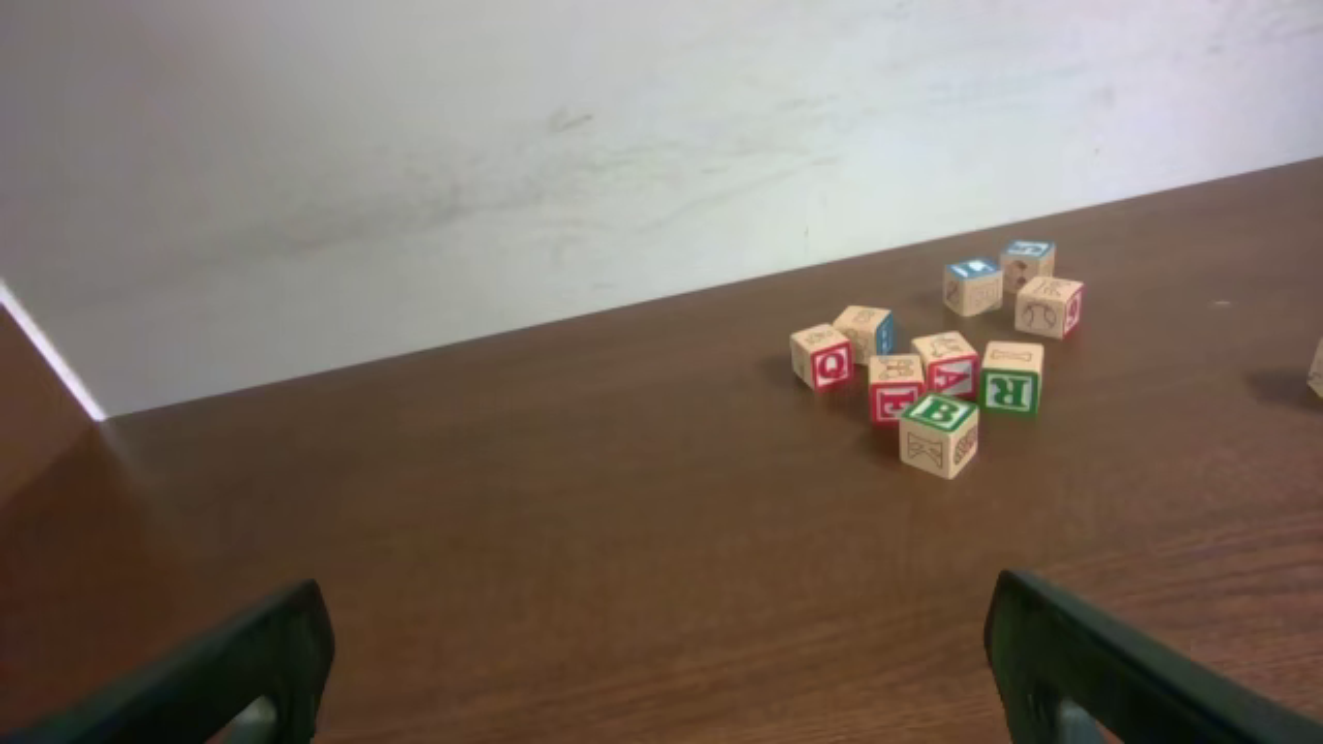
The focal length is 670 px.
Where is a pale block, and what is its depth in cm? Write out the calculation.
Position in the image: (939, 422)
Opposite edges: (899, 425), (977, 445)
Apparent size = sqrt((977 - 899)^2 + (445 - 425)^2) = 81 px
True size ≈ 4.2 cm
Distance from the camera = focal length * true size / apparent size = 670 * 4.2 / 81 = 34.7 cm
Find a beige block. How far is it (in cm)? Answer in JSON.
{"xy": [1049, 300], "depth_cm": 43.2}
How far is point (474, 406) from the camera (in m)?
0.522
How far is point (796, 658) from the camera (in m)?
0.279
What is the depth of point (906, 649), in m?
0.272
